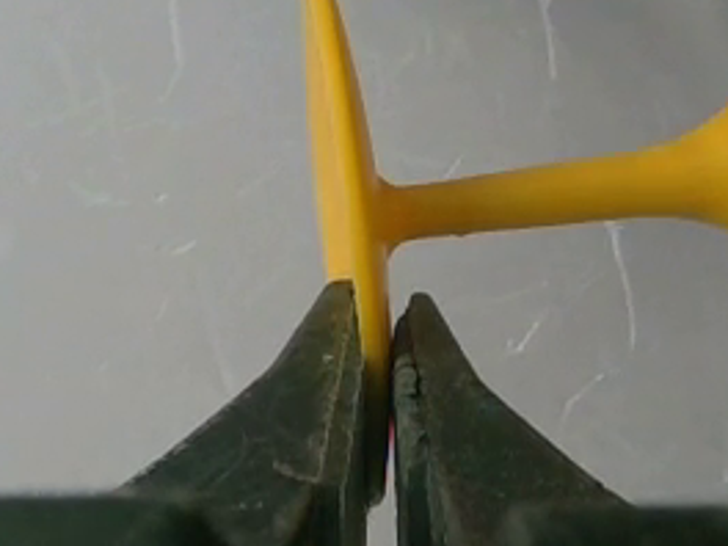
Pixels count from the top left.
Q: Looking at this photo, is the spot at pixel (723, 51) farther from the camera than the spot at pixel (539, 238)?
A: yes
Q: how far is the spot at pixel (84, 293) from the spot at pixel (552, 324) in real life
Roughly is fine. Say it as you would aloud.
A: nineteen centimetres
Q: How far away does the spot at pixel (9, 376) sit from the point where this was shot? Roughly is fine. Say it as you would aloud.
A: thirty-four centimetres
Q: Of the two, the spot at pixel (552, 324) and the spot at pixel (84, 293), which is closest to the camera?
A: the spot at pixel (84, 293)
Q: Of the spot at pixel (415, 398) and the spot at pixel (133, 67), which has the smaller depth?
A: the spot at pixel (415, 398)
